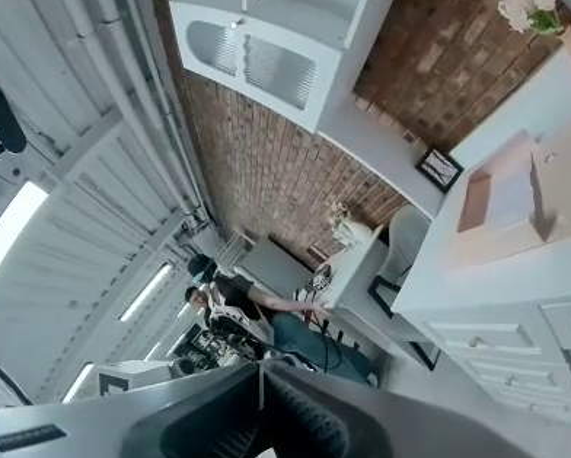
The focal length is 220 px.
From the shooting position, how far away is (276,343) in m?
1.229

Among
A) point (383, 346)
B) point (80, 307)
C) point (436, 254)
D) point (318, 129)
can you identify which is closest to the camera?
point (436, 254)

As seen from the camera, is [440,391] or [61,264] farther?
[61,264]

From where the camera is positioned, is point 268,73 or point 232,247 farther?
point 232,247

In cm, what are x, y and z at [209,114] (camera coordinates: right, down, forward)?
(-57.8, -91.1, 162.2)

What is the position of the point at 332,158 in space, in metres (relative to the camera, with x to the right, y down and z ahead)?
(0.268, -0.400, 1.249)

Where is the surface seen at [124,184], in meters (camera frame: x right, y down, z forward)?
(-1.724, -0.534, 2.074)

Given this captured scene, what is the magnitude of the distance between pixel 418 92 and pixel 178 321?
457.4 cm

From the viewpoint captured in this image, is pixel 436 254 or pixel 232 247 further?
pixel 232 247

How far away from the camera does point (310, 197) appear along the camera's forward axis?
5.518 feet

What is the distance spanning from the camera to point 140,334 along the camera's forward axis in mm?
3484

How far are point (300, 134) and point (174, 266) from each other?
340.3 cm

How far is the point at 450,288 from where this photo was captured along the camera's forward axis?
429mm

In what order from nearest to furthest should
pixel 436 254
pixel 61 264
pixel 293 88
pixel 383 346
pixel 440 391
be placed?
1. pixel 436 254
2. pixel 293 88
3. pixel 440 391
4. pixel 383 346
5. pixel 61 264

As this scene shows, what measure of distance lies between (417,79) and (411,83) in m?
0.028

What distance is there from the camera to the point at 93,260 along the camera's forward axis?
7.094ft

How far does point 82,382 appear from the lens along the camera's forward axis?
7.815 ft

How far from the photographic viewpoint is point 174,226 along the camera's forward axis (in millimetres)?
3177

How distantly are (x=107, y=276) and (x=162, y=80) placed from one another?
2.628 meters

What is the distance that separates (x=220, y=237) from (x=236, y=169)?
2.493 m

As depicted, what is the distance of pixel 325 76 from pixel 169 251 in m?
3.806

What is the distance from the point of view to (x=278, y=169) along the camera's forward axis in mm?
1652

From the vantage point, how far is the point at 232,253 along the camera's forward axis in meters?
3.464
